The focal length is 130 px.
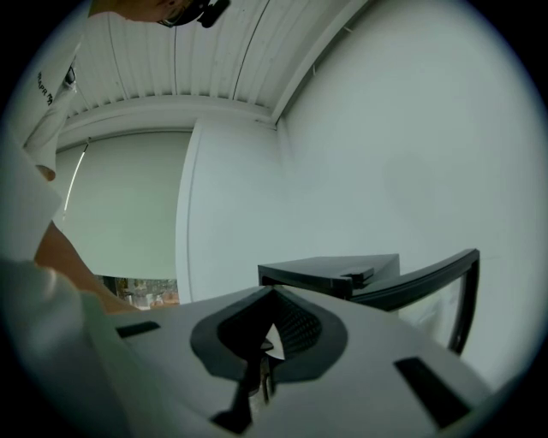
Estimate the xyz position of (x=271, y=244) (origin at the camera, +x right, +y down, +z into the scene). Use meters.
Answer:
(-0.041, 0.239, 1.173)

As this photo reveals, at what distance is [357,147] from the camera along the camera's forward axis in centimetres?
67.9

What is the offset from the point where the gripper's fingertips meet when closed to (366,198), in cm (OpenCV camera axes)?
(52.7, -17.0, 54.4)

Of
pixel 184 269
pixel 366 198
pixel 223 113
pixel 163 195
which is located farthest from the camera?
pixel 223 113

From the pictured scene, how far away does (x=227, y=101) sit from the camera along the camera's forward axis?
123.3 centimetres

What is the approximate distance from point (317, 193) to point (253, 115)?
52.66 inches

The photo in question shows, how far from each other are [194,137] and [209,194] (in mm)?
691

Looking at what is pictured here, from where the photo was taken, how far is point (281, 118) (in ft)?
4.86

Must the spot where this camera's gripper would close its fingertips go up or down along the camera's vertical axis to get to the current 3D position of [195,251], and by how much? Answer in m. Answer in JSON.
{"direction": "down", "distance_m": 0.205}

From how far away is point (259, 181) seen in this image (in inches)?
50.05

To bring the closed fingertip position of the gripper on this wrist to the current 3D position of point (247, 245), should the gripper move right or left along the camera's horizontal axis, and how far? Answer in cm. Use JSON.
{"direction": "left", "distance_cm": 23.1}

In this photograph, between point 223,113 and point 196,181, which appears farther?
point 223,113

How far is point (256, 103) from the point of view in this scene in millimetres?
1399

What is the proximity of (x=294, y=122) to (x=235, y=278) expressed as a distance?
172.0 centimetres

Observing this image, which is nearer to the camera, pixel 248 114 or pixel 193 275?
pixel 193 275

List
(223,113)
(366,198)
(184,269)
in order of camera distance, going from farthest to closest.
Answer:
(223,113), (184,269), (366,198)

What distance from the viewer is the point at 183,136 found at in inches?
47.21

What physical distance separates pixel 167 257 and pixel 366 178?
1.63m

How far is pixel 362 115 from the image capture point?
2.004 ft

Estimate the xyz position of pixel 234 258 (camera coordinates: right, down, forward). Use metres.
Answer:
(-0.341, 0.335, 1.015)

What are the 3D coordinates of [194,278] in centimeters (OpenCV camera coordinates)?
(-62.6, 46.8, 85.7)

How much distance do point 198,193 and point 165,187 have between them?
43.6 cm

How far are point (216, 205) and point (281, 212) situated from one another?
61.8 centimetres

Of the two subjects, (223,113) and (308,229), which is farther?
(223,113)

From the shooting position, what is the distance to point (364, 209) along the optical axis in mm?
659

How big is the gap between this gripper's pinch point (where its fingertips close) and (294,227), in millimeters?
1164

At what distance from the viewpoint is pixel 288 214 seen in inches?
52.08
